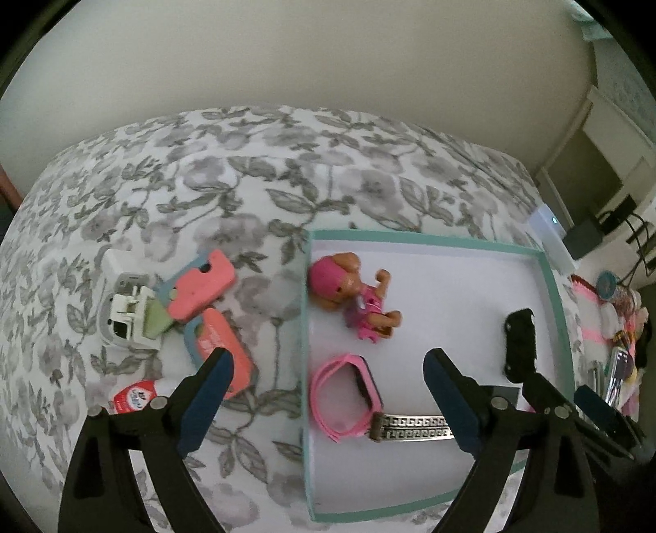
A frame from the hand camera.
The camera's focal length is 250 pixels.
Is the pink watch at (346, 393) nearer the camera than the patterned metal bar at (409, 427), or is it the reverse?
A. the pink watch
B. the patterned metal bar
B.
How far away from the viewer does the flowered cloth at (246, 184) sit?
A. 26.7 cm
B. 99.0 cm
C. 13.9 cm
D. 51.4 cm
A.
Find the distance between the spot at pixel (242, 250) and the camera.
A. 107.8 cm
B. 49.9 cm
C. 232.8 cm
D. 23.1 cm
D.
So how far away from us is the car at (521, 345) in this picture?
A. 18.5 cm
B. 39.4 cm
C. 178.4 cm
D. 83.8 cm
A.
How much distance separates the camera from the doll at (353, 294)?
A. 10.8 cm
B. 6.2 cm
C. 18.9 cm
C.
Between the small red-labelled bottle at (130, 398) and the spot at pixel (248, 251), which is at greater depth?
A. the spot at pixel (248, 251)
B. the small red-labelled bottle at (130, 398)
A.
